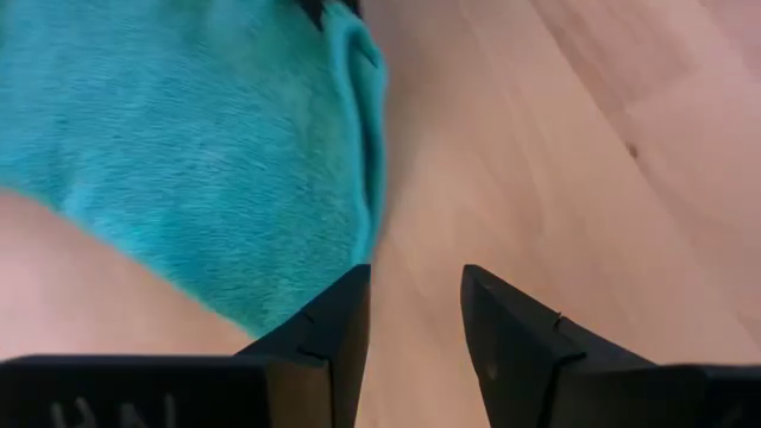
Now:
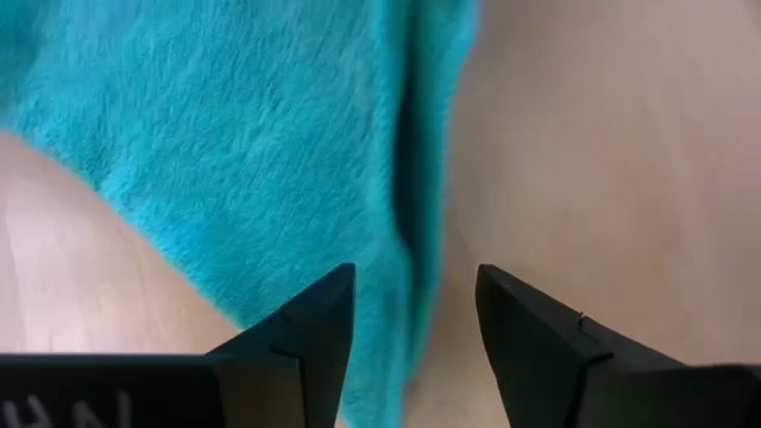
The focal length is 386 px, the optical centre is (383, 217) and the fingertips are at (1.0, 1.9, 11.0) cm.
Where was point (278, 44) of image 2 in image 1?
[223, 78]
